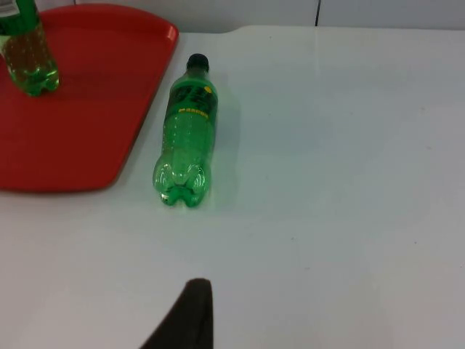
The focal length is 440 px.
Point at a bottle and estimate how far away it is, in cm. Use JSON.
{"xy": [182, 172], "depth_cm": 46.1}
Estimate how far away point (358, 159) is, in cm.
53.4
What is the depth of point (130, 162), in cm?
53.5
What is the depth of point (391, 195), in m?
0.497
